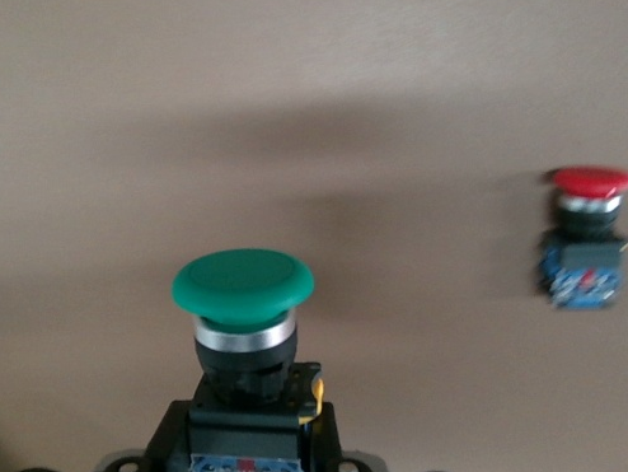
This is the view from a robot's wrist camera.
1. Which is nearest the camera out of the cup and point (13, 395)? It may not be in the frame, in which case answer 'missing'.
missing
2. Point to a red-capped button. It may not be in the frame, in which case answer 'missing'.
(589, 233)
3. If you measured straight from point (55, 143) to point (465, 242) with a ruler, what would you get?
26.7 cm
